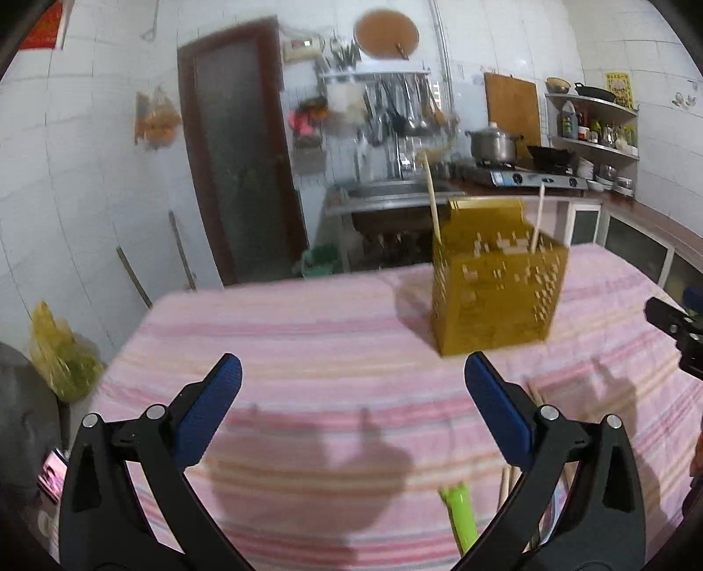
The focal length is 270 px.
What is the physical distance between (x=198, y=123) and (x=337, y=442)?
175.2 centimetres

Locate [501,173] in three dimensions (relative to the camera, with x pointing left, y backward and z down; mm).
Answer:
(-667, -1008, -474)

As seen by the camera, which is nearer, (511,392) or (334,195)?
(511,392)

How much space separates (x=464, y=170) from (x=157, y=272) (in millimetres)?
1825

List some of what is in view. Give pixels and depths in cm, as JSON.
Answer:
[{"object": "tabletop", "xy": [307, 333], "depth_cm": 36.4}]

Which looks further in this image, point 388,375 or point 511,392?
point 388,375

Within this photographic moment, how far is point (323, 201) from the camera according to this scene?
153.1 cm

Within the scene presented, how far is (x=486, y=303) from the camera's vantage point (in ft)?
0.87

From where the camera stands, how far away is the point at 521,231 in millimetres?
299

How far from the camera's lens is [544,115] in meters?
1.27

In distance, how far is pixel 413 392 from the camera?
26.2cm

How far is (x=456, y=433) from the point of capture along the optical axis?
8.29 inches

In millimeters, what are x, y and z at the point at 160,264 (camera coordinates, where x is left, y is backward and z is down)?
(1154, -1341, -94)

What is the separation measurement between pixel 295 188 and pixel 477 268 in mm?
1423

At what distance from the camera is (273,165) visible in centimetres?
142.9

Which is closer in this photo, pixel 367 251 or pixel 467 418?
pixel 467 418

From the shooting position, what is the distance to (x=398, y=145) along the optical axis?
1331mm

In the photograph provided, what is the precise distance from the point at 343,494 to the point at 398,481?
4.7cm
